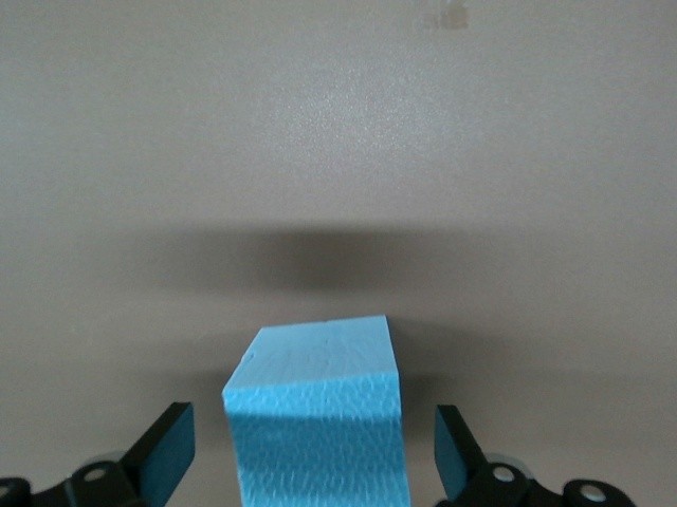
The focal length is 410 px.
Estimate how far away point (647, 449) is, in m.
0.195
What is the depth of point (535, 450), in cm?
19.6
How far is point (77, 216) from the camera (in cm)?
17.8
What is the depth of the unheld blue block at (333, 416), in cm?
13.5
